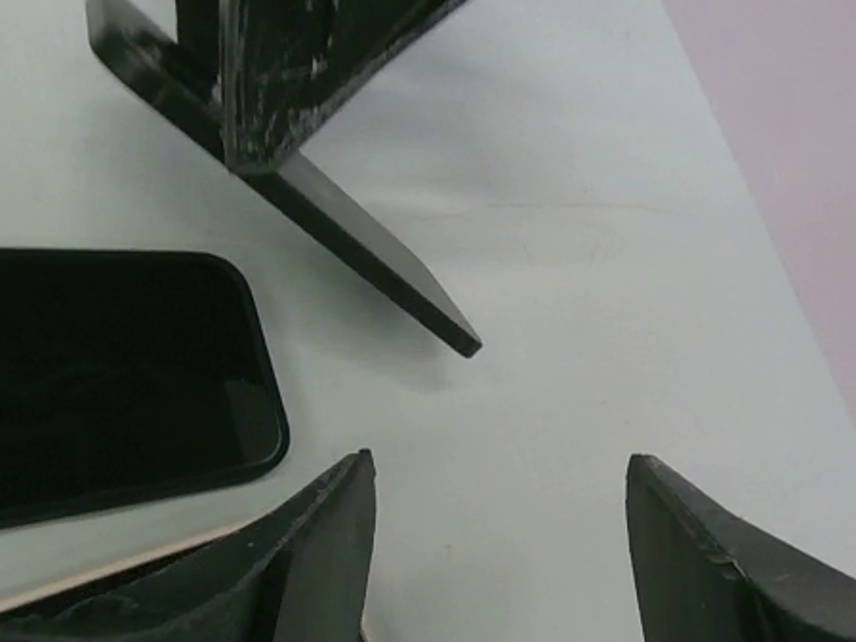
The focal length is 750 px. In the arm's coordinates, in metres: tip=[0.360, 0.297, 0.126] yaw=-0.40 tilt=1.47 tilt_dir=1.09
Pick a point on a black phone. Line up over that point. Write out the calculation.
Black phone: at (65, 381)
Where the gripper would land: (270, 595)
Offset right in the picture ~ -0.071 m
Offset up in the picture ~ 0.043 m
Picture right, in the arm's axes = (cos(yaw), sin(yaw)) = (cos(-0.40), sin(-0.40)) = (0.921, -0.389)
Picture up, in the arm's axes = (-sin(yaw), cos(yaw)) = (0.389, 0.921)
Move = offset right * picture right + offset up * picture up = -0.071 * (0.921, -0.389) + 0.043 * (0.389, 0.921) = (-0.049, 0.067) m
Target = tip + move = (0.360, 0.297) + (-0.049, 0.067) = (0.311, 0.364) m
Length of the move = sqrt((-0.049)**2 + 0.067**2) = 0.083 m
Lined up already (within 0.02 m)? 0.083 >= 0.02, so no
